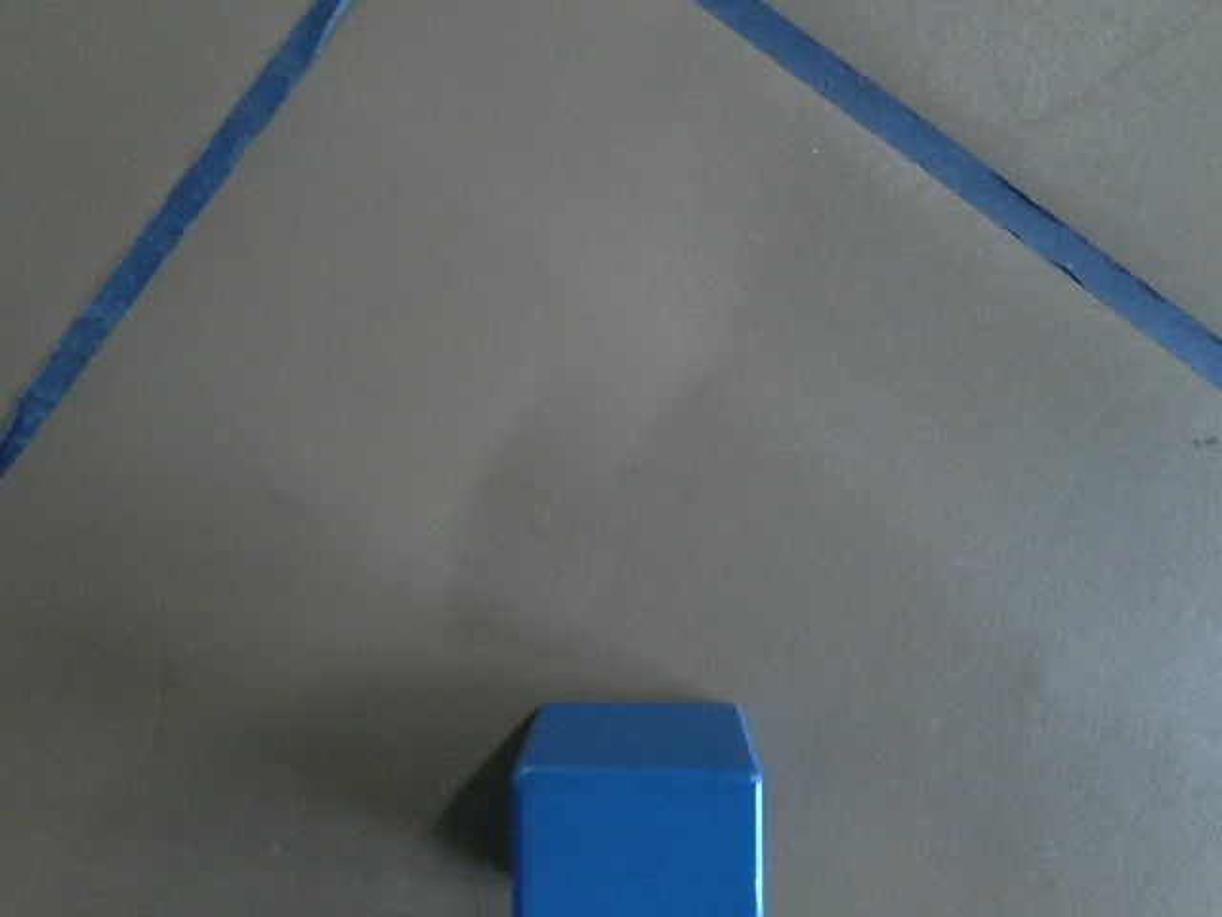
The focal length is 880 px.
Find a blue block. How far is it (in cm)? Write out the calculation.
Position in the image: (638, 797)
Edges: (514, 810), (760, 810)
Size in the image = 760 - 514 = 246 px
Physical size ≈ 5.0 cm
Distance = focal length * physical size / size in the image = 880 * 5.0 / 246 = 17.9 cm
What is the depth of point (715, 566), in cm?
22.4
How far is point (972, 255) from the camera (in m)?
0.221
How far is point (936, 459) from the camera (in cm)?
22.1
